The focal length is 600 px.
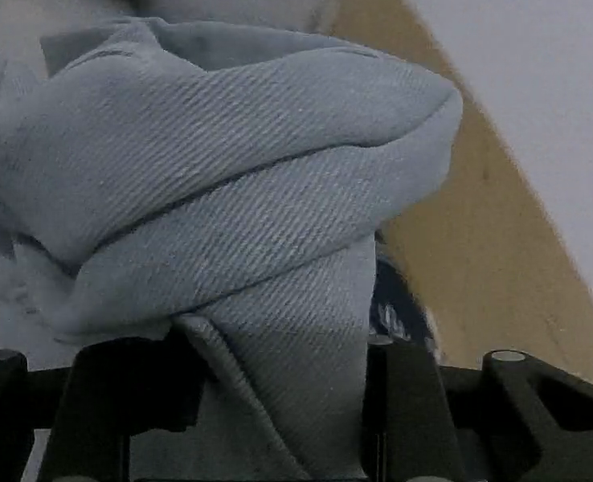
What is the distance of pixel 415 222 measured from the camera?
114.1 centimetres

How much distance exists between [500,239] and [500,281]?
7.8 centimetres

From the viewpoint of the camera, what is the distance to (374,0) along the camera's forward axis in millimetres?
1330

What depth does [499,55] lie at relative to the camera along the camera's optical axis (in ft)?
3.862

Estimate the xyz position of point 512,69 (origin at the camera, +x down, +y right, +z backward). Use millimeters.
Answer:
(-345, 453, -1155)

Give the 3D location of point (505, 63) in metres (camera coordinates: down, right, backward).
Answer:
(-0.362, 0.443, -1.169)

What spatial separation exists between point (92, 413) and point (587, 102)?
1.183 meters

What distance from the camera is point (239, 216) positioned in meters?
0.088

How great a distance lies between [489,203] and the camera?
42.45 inches

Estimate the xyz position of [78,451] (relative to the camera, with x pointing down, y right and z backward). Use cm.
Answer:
(2.8, -2.7, -7.0)

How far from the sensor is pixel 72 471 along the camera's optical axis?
67 millimetres

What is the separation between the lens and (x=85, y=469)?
67 millimetres

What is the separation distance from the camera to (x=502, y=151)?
1094 millimetres

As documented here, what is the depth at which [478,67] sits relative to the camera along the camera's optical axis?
3.919 ft

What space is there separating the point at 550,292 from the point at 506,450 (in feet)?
3.273
